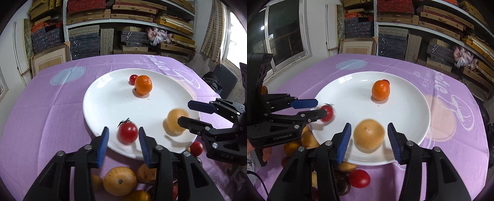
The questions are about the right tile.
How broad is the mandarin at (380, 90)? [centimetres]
4.3 cm
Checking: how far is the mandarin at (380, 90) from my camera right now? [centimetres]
20.7 cm
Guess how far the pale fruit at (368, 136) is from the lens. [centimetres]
12.3 cm
